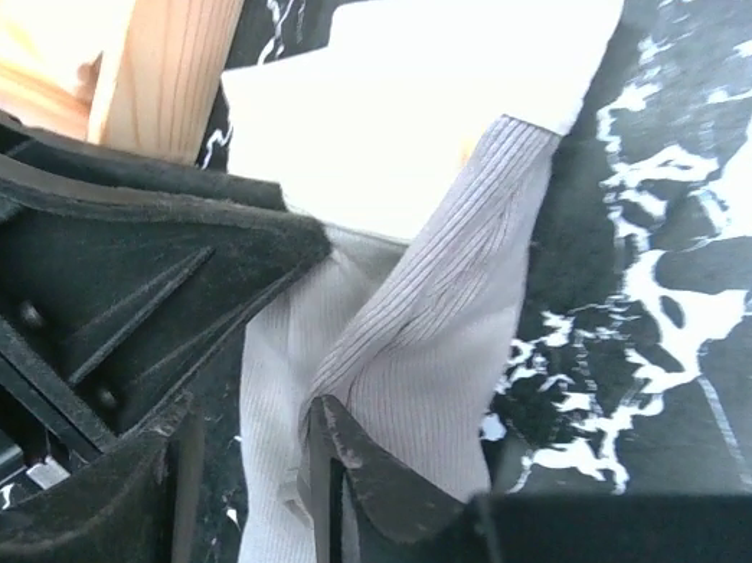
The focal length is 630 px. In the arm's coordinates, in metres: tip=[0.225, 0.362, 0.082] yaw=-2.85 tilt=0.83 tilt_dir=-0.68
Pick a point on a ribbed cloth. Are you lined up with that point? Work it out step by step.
Ribbed cloth: at (385, 334)
Where the gripper would land if lowered straight down: (370, 348)
Error right in the picture ≈ 0.020 m
Error up in the picture ≈ 0.014 m
Picture right, in the arm's axes = (cos(yaw), sin(yaw)) = (cos(-2.85), sin(-2.85)) = (-0.958, -0.287)
Picture up, in the arm's axes = (-sin(yaw), cos(yaw)) = (0.287, -0.958)
Move = error right × picture right + error up × picture up = 0.020 × (-0.958, -0.287) + 0.014 × (0.287, -0.958) = (-0.015, -0.019) m
Target = tip + move = (0.225, 0.362) + (-0.015, -0.019) = (0.210, 0.343) m
Distance to move = √((-0.015)² + (-0.019)²) = 0.024 m
Lined up (within 0.02 m)? 0.024 ≥ 0.02, so no
